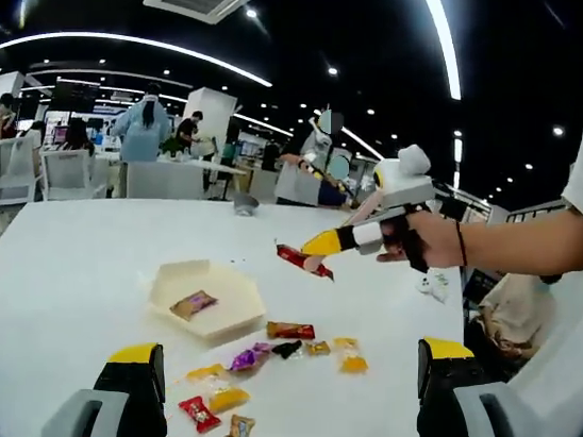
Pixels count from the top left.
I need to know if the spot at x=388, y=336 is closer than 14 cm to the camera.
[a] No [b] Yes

[a] No

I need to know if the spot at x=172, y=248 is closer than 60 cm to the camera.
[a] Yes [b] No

[a] Yes

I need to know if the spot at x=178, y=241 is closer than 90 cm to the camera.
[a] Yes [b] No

[a] Yes

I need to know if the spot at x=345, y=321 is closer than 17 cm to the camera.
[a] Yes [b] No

[b] No

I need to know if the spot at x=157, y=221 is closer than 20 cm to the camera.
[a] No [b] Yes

[a] No

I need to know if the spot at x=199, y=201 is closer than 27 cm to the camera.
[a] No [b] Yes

[a] No

